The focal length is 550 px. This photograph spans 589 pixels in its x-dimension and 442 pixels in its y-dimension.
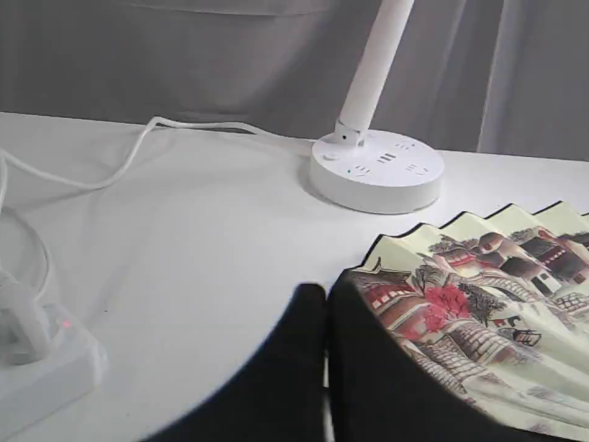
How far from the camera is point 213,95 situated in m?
1.477

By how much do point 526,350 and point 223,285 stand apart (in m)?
0.230

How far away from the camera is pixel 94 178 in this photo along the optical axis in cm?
58.7

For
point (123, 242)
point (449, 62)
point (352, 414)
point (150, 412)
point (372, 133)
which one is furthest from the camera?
point (449, 62)

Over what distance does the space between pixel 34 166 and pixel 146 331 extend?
0.297 m

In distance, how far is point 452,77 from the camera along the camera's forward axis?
4.373ft

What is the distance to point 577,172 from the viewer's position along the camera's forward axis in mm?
665

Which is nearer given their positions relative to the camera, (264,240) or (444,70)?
(264,240)

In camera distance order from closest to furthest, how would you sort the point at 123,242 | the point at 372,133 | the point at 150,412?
1. the point at 150,412
2. the point at 123,242
3. the point at 372,133

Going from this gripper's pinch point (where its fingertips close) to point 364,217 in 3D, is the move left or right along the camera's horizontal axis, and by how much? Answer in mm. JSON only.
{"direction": "right", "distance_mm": 62}

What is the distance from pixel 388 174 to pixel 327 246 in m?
0.115

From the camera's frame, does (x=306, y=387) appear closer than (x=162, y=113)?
Yes

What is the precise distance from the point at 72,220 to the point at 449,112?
1.077 metres

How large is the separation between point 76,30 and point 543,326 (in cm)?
137.7

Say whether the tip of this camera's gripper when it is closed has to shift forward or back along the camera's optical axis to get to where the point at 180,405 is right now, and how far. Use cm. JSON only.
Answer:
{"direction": "forward", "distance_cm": 22.5}

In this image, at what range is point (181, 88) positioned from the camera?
1.476m

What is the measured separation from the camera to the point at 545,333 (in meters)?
0.398

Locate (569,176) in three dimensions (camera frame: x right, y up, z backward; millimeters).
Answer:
(332, 54, -653)

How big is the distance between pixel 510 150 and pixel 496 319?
3.602 feet

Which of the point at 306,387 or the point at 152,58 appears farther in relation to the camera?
the point at 152,58

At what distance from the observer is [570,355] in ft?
1.253

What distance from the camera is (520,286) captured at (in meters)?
0.449

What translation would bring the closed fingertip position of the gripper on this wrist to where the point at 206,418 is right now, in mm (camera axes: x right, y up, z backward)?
(-18, -1, 55)

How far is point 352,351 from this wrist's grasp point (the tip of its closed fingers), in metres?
0.036

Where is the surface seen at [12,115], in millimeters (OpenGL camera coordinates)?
(-357, 135, -717)

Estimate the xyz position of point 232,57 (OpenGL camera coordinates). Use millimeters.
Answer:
(-161, 424, -1421)

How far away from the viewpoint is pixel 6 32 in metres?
1.437
